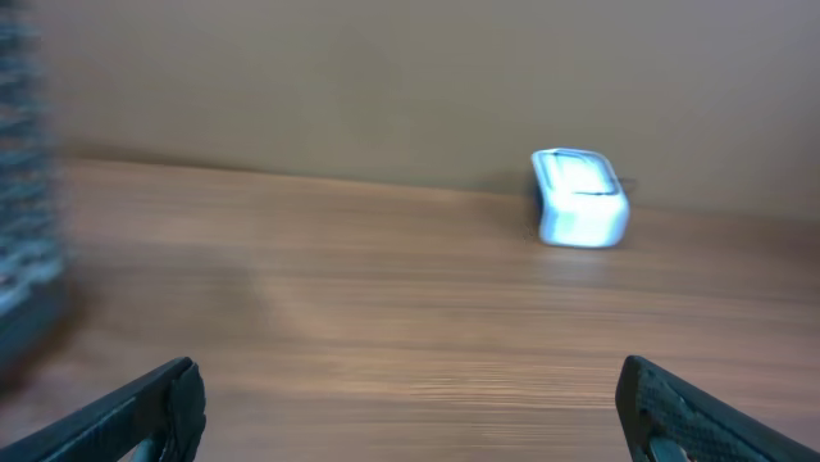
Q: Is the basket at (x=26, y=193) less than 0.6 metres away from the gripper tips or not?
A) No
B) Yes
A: B
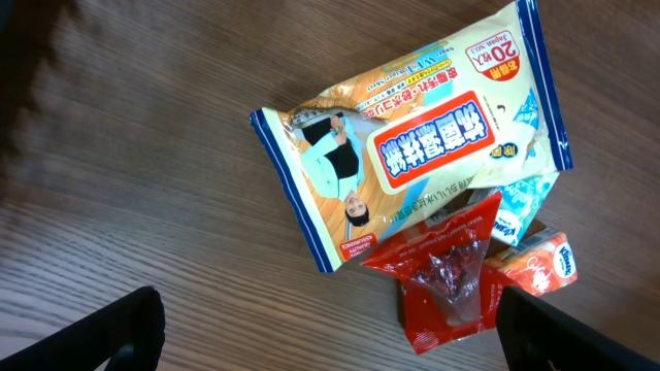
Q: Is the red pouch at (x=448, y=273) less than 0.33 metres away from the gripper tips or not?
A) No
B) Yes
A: B
